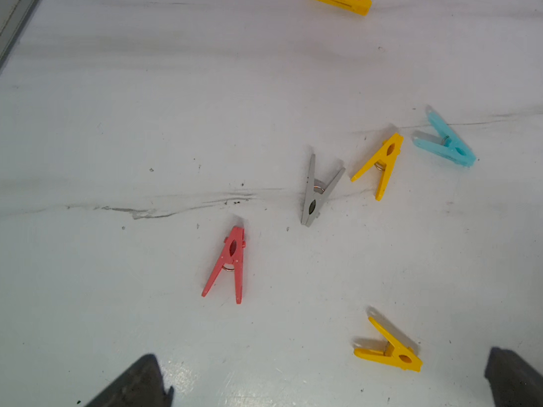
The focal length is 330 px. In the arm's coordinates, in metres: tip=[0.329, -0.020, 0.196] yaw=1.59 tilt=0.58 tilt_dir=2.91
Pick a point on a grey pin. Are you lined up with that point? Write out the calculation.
Grey pin: at (316, 190)
Going straight down, the gripper lands at: (277, 261)
Error right in the image ≈ 0.032 m
Error up in the image ≈ 0.054 m
Image right, in the arm's axes = (cos(yaw), sin(yaw)) = (cos(1.59), sin(1.59)) = (-0.019, 1.000)
Image up, in the arm's axes = (-sin(yaw), cos(yaw)) = (-1.000, -0.019)
Move = error right · image right + error up · image up = 0.032 · (-0.019, 1.000) + 0.054 · (-1.000, -0.019) = (-0.055, 0.031) m
New position = tip + move = (0.329, -0.020) + (-0.055, 0.031) = (0.274, 0.011) m
Length of the move = √((-0.055)² + 0.031²) = 0.063 m
Lined up (within 0.02 m)? 0.063 ≥ 0.02, so no
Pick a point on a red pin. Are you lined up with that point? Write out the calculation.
Red pin: at (230, 258)
Going straight down, the gripper lands at: (277, 261)
Error right in the image ≈ -0.037 m
Error up in the image ≈ 0.005 m
Image right, in the arm's axes = (cos(yaw), sin(yaw)) = (cos(1.59), sin(1.59)) = (-0.019, 1.000)
Image up, in the arm's axes = (-sin(yaw), cos(yaw)) = (-1.000, -0.019)
Move = error right · image right + error up · image up = -0.037 · (-0.019, 1.000) + 0.005 · (-1.000, -0.019) = (-0.004, -0.037) m
New position = tip + move = (0.329, -0.020) + (-0.004, -0.037) = (0.325, -0.057) m
Length of the move = √((-0.004)² + (-0.037)²) = 0.037 m
Lined up (within 0.02 m)? 0.037 ≥ 0.02, so no
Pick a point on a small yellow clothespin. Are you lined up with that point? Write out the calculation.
Small yellow clothespin: at (399, 355)
Going straight down, the gripper lands at: (277, 261)
Error right in the image ≈ 0.099 m
Error up in the image ≈ -0.072 m
Image right, in the arm's axes = (cos(yaw), sin(yaw)) = (cos(1.59), sin(1.59)) = (-0.019, 1.000)
Image up, in the arm's axes = (-sin(yaw), cos(yaw)) = (-1.000, -0.019)
Move = error right · image right + error up · image up = 0.099 · (-0.019, 1.000) + (-0.072) · (-1.000, -0.019) = (0.070, 0.100) m
New position = tip + move = (0.329, -0.020) + (0.070, 0.100) = (0.399, 0.080) m
Length of the move = √(0.070² + 0.100²) = 0.122 m
Lined up (within 0.02 m)? 0.122 ≥ 0.02, so no
